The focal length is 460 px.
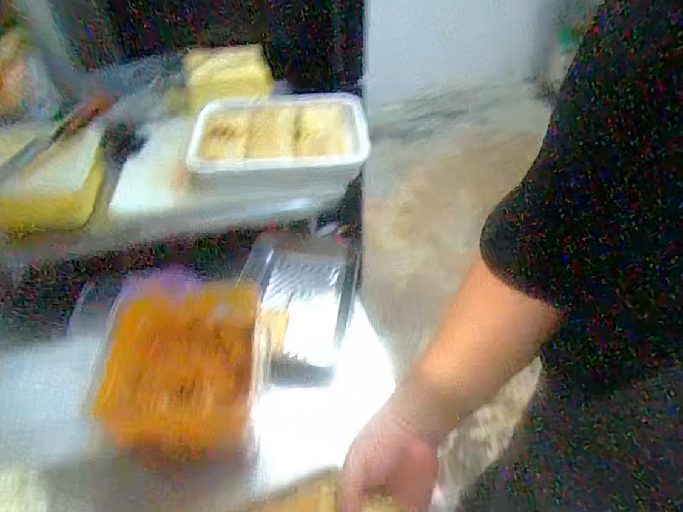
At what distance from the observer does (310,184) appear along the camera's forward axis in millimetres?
731

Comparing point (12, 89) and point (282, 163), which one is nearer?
point (282, 163)

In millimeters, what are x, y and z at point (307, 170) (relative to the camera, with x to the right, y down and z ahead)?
(-53, -135, 713)

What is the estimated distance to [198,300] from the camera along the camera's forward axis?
0.591m

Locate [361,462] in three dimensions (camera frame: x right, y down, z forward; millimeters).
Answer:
(18, 190, 422)

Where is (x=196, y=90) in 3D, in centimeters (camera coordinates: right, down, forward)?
(-30.7, -35.1, 95.6)

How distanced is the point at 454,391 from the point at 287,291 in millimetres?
411

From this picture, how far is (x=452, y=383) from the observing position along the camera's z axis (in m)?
0.440

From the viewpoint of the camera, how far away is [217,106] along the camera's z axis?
79.6cm

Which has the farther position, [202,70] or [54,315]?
[202,70]

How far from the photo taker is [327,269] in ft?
2.626

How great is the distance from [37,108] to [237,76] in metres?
0.355

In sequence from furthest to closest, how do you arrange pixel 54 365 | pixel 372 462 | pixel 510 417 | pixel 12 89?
pixel 12 89 > pixel 54 365 > pixel 510 417 > pixel 372 462

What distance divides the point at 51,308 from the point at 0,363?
9.8 centimetres

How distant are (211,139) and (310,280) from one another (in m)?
0.292

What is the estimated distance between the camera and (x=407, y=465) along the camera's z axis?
431 millimetres

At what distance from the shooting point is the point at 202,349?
59.1 centimetres

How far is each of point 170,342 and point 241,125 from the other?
0.394 meters

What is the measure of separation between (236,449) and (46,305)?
37.7 centimetres

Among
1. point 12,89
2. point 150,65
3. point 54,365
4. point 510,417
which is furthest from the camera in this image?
point 150,65

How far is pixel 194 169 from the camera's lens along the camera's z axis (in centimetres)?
69.2

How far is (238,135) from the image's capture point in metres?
0.772

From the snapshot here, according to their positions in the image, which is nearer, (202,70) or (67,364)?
(67,364)
